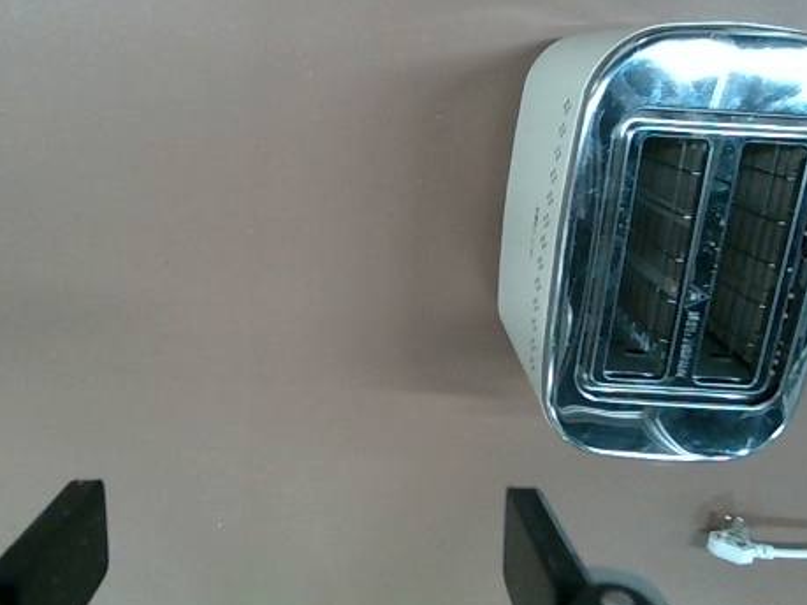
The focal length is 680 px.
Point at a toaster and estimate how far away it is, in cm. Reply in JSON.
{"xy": [686, 169], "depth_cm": 37.3}
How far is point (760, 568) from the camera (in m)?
0.636
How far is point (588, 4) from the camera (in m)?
0.502
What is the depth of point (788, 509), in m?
0.617
